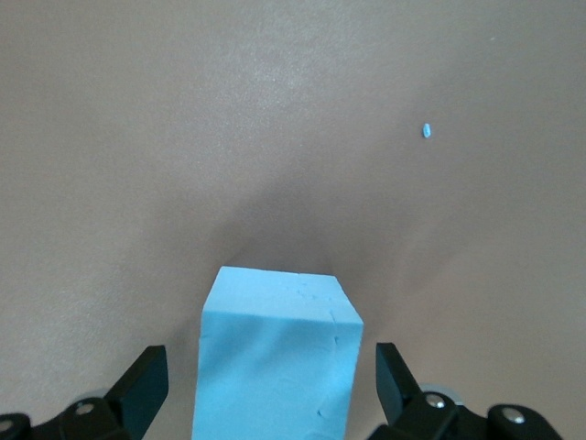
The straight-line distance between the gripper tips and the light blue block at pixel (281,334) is 40 mm.
